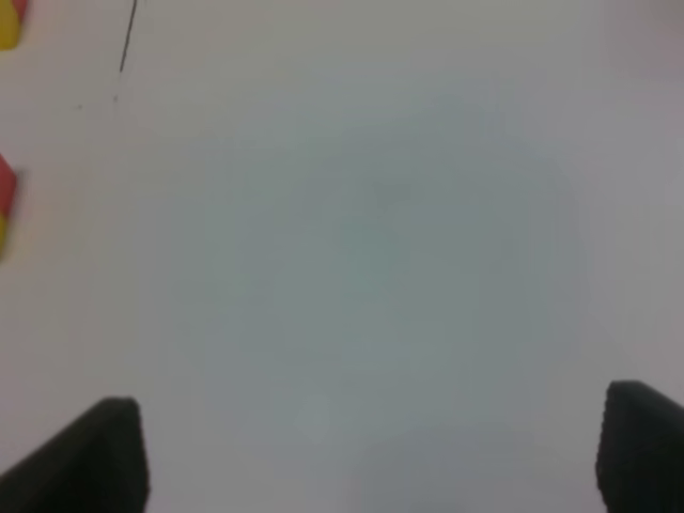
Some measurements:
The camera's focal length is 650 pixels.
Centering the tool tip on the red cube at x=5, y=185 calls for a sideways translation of 23.0 cm left.
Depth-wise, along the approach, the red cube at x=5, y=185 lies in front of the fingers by 35.4 cm.
